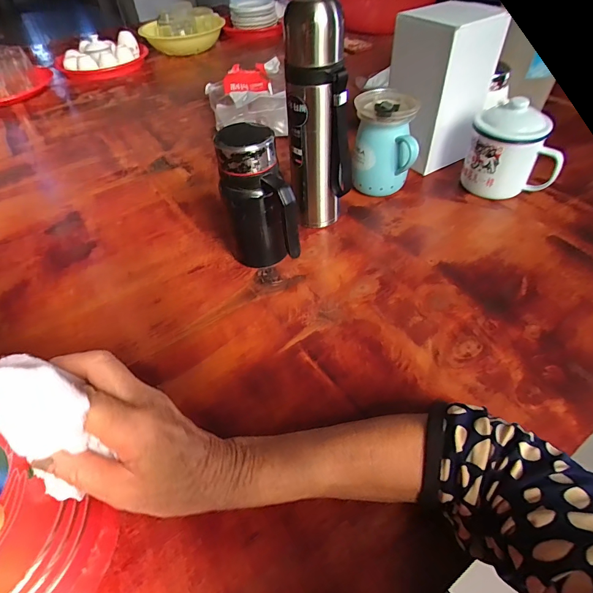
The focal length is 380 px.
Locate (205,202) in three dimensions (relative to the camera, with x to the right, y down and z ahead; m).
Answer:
(-0.140, -0.144, 0.584)

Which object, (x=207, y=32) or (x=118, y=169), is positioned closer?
(x=118, y=169)

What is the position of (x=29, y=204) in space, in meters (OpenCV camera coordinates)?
(-0.426, -0.146, 0.606)

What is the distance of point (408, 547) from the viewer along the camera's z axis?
0.897 ft

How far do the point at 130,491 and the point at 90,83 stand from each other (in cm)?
111.9

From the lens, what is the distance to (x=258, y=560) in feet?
0.911

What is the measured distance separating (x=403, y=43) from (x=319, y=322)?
1.329 ft

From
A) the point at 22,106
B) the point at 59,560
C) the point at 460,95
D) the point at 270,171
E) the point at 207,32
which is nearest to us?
the point at 59,560

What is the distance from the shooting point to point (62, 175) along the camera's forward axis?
2.167ft

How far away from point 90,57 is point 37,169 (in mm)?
534

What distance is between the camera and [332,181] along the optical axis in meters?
0.480

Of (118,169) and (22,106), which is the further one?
(22,106)

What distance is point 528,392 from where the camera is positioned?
0.355 meters

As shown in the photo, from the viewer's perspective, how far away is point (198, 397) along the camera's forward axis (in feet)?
1.202

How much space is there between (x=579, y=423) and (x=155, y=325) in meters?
0.420

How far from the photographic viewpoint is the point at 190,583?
0.886 feet

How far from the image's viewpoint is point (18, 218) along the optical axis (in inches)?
22.87

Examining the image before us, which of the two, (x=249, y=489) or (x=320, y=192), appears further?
(x=320, y=192)

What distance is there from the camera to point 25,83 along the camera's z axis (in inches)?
37.53

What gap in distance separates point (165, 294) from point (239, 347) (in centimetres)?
12.8

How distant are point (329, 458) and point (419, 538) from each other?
3.90 inches

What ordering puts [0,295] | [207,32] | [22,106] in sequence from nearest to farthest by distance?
[0,295] → [22,106] → [207,32]

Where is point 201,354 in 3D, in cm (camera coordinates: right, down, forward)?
(-9.9, 6.1, 40.0)
